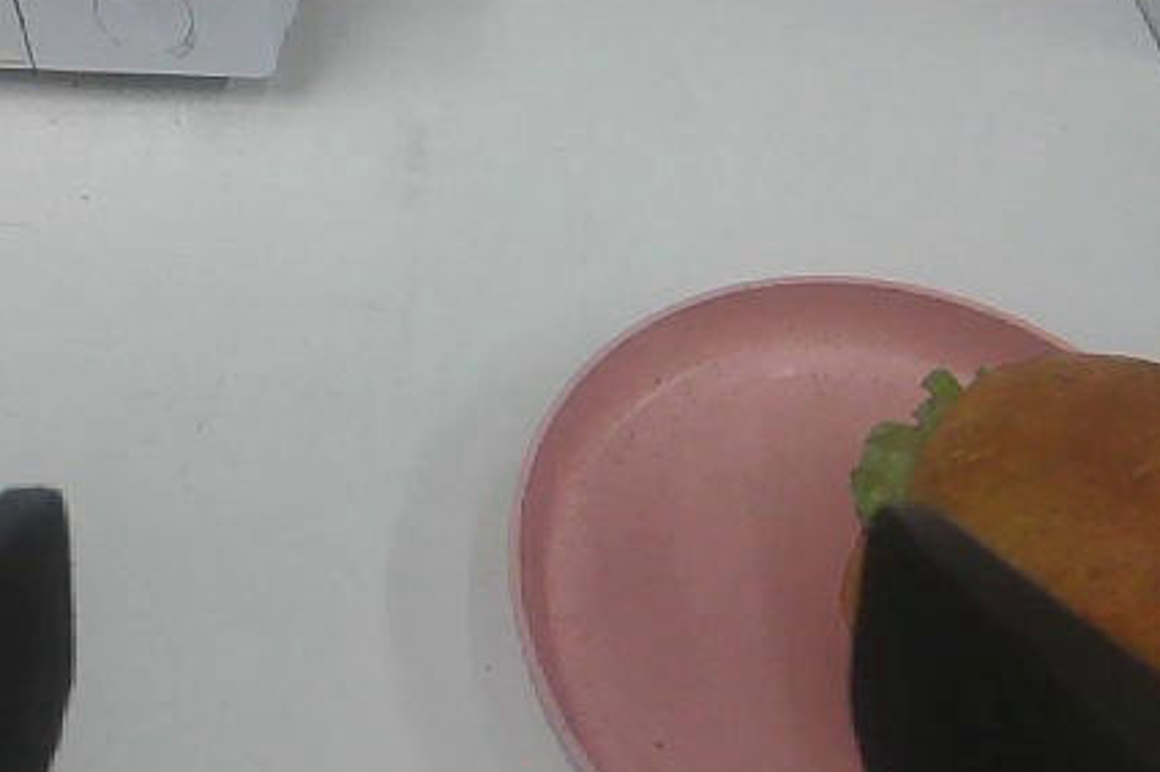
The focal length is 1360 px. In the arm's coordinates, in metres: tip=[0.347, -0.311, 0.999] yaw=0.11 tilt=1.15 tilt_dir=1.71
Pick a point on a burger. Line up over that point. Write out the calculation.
Burger: at (1120, 519)
Going straight down, the gripper lands: below the image
Gap right in the image ≈ 0.120 m
Gap up in the image ≈ 0.083 m
Image right, in the arm's axes = (cos(yaw), sin(yaw)) = (cos(0.11), sin(0.11)) = (0.994, 0.110)
Image up, in the arm's axes = (-sin(yaw), cos(yaw)) = (-0.110, 0.994)
Move = gap right × image right + gap up × image up = 0.120 × (0.994, 0.110) + 0.083 × (-0.110, 0.994) = (0.110, 0.096) m
Goal = tip + move = (0.347, -0.311) + (0.110, 0.096) = (0.457, -0.215) m
Length of the move = √(0.110² + 0.096²) = 0.146 m
Lined up to begin with (within 0.02 m)? 0.146 ≥ 0.02, so no
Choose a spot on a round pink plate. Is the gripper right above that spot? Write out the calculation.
Round pink plate: at (697, 563)
Going straight down, the gripper lands: below the image
Gap right in the image ≈ 0.055 m
Gap up in the image ≈ 0.140 m
Image right, in the arm's axes = (cos(yaw), sin(yaw)) = (cos(0.11), sin(0.11)) = (0.994, 0.110)
Image up, in the arm's axes = (-sin(yaw), cos(yaw)) = (-0.110, 0.994)
Move = gap right × image right + gap up × image up = 0.055 × (0.994, 0.110) + 0.140 × (-0.110, 0.994) = (0.039, 0.145) m
Goal = tip + move = (0.347, -0.311) + (0.039, 0.145) = (0.386, -0.166) m
Length of the move = √(0.039² + 0.145²) = 0.150 m
Lined up (within 0.02 m)? 0.150 ≥ 0.02, so no
